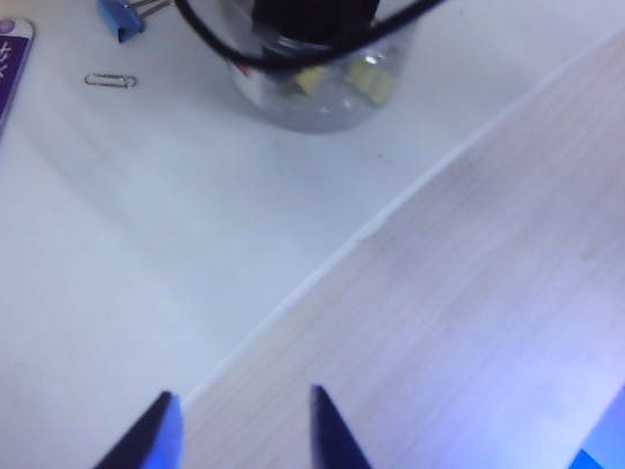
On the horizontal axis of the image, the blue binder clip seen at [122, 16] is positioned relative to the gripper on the left.
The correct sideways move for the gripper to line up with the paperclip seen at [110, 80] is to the left.
